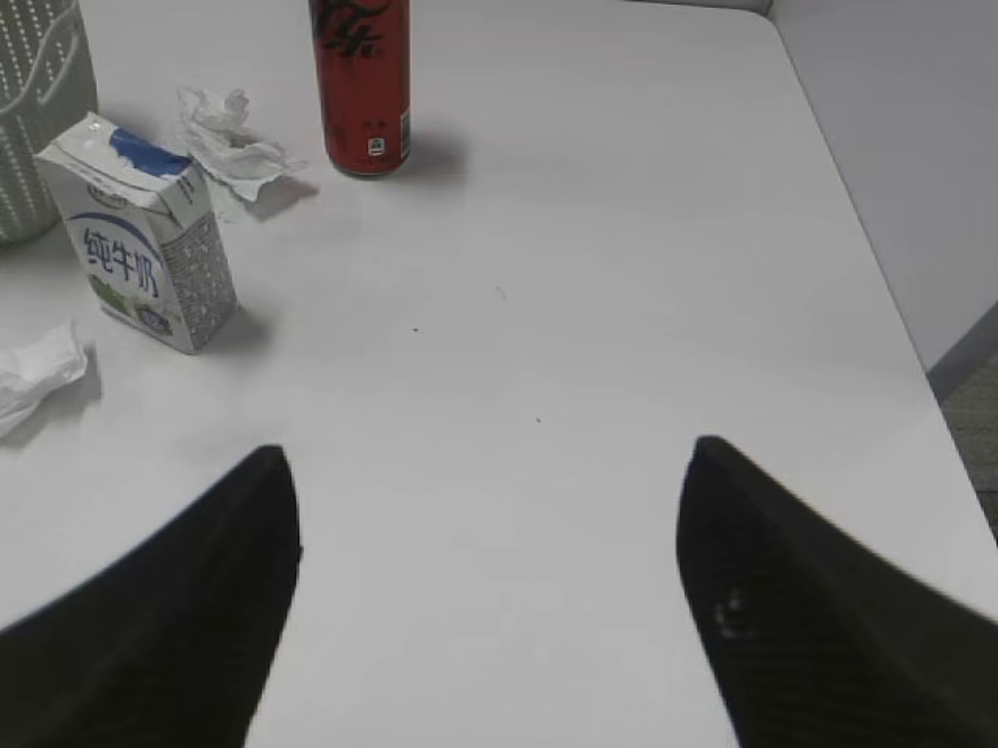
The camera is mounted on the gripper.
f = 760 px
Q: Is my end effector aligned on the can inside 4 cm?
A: No.
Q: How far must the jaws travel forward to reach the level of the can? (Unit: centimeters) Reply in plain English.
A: That'd be 36.4 cm.
